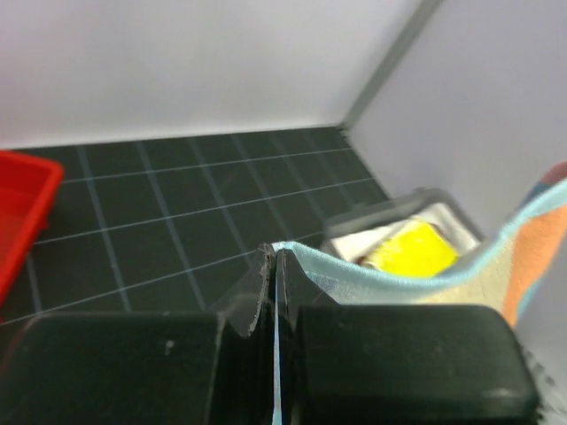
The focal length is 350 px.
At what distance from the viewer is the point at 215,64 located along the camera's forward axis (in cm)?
65.9

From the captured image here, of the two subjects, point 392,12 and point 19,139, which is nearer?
point 19,139

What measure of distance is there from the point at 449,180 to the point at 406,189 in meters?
0.125

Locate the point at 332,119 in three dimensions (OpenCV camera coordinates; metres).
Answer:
(0.140, -0.276, 1.006)

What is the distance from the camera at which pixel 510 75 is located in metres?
0.701

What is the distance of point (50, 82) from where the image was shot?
21.22 inches

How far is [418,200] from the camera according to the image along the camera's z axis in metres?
0.824

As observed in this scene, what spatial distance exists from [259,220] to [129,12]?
404 millimetres

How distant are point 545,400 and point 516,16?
777 millimetres

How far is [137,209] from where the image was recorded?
0.604 meters

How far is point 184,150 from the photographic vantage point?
724mm

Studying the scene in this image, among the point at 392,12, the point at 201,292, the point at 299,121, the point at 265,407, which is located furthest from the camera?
the point at 299,121

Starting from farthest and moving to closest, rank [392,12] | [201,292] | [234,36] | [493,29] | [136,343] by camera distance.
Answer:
[392,12], [493,29], [234,36], [201,292], [136,343]

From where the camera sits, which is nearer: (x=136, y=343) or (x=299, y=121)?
(x=136, y=343)

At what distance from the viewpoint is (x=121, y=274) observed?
0.529 meters

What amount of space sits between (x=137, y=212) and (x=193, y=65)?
28.8cm

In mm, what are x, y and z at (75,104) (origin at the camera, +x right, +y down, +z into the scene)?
(-357, -187, 589)

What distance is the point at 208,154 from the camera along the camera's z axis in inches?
29.36

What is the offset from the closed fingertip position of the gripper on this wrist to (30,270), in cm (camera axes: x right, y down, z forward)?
(-35.3, 6.1, 33.4)

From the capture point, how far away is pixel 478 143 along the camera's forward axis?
2.553ft

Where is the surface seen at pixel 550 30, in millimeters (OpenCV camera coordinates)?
(494, -341, 639)

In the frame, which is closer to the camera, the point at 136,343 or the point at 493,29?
the point at 136,343

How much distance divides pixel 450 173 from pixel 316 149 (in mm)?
334

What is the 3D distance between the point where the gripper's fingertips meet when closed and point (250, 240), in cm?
51.2

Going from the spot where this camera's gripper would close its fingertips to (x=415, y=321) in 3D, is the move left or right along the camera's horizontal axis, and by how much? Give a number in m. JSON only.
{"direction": "right", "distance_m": 0.016}

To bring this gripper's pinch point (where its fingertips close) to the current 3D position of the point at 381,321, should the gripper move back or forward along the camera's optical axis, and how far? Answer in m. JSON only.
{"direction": "back", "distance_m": 0.116}

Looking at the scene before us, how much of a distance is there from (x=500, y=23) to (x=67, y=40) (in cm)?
78.9
